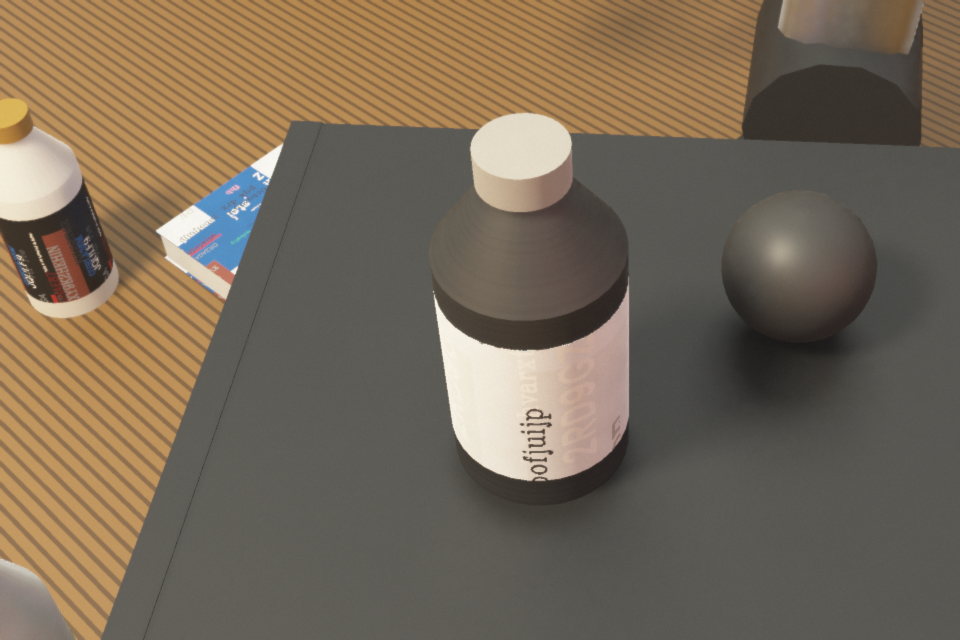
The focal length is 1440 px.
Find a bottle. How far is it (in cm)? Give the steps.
Location: (533, 318)
Endpoints: (436, 309), (628, 309)
Span in pixels = 628 - 436 = 192 px
Actual span ~ 6.1 cm
Distance from the camera = focal length * actual span / span in pixels = 1440 * 6.1 / 192 = 45.8 cm
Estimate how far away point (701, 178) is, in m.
0.615
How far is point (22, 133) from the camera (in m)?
0.912
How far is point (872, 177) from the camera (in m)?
0.608
